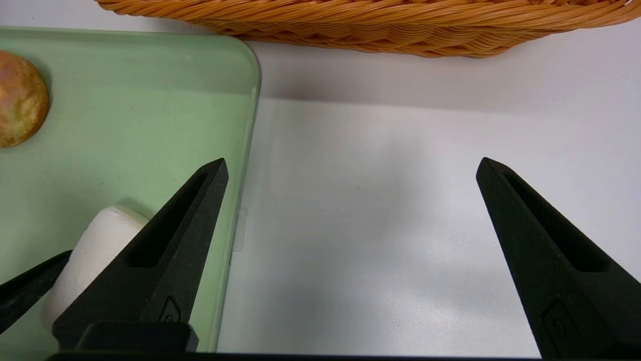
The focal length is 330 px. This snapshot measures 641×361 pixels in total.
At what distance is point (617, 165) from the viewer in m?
0.210

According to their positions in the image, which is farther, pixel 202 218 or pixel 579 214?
pixel 579 214

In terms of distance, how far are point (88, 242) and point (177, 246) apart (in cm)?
18.5

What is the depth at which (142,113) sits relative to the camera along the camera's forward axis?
25.6 centimetres

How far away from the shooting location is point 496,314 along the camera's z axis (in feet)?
0.668

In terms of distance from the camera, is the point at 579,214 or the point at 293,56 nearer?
the point at 579,214

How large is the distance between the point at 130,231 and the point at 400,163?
7.32 inches

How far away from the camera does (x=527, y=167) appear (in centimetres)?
21.7

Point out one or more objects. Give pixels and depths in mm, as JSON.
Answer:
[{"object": "white table", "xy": [361, 225], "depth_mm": 223}]

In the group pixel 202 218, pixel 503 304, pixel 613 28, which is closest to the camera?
pixel 202 218

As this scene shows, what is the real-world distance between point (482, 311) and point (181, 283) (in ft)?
0.638

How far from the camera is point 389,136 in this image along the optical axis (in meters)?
0.232

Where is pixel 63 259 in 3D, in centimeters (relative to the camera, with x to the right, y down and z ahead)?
(-17.6, 5.2, 21.8)

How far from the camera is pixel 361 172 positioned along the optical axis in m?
0.230

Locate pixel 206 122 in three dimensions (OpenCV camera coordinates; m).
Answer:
(-0.090, -0.046, 0.249)

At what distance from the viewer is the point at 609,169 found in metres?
0.211

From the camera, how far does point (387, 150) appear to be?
0.755 feet

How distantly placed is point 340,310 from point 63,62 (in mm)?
305
